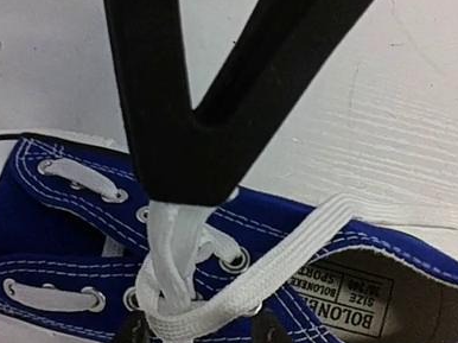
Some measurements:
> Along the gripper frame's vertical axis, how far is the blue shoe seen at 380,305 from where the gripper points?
5.1 cm down
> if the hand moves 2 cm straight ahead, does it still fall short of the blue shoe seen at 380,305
yes
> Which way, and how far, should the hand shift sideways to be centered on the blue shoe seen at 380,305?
7.5 cm to the right
